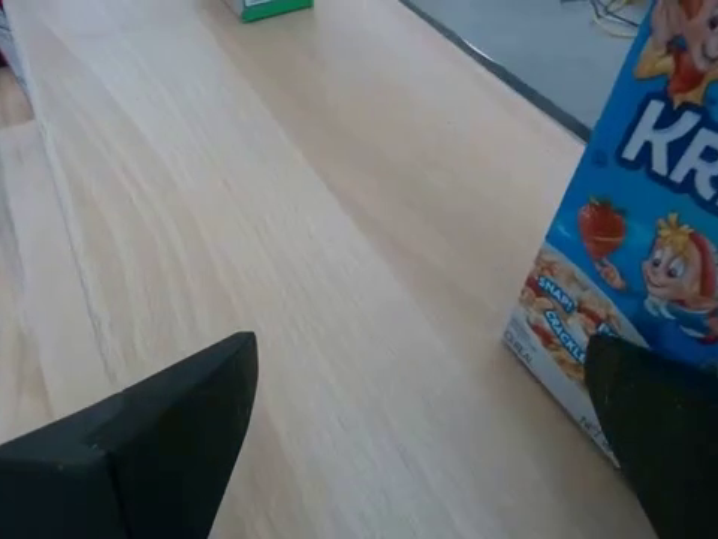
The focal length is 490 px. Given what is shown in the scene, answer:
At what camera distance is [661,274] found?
0.085 meters

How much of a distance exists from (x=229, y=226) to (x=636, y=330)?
0.422 feet

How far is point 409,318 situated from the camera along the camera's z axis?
147 millimetres

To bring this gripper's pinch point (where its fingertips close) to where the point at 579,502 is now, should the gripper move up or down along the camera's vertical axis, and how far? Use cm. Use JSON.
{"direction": "down", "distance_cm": 3.7}

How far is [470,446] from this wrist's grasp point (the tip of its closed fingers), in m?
0.033

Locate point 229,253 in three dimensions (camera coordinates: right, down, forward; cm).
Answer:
(-4.3, -0.5, 16.3)

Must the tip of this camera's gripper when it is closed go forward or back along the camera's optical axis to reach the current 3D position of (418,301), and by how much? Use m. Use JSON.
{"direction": "forward", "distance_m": 0.042}

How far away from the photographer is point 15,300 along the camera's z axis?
332 mm

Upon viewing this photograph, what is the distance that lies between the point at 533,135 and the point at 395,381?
126 millimetres

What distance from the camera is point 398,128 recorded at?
204 mm

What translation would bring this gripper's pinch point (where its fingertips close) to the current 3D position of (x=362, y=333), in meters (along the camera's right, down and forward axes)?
(-0.014, -0.001, 0.035)

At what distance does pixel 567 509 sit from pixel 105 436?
4.09 inches

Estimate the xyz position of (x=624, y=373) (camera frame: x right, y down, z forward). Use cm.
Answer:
(5.0, 2.0, 8.9)

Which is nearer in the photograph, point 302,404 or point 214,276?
point 302,404

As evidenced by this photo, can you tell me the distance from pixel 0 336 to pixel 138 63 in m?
0.203

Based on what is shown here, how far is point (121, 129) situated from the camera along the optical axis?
0.204m

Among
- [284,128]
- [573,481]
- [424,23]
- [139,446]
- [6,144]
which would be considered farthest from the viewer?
[6,144]

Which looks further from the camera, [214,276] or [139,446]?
[214,276]

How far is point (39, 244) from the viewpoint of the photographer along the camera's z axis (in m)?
0.361

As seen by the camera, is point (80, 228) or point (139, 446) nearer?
point (139, 446)

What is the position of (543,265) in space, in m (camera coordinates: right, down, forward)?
(0.044, -0.001, 0.114)

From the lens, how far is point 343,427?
0.126 m

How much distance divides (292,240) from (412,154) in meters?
0.063

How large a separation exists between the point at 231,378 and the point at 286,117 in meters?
0.145

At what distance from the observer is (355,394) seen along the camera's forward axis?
0.132 m

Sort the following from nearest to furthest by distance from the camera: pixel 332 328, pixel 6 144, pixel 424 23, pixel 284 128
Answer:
1. pixel 332 328
2. pixel 284 128
3. pixel 424 23
4. pixel 6 144

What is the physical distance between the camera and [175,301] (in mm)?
151
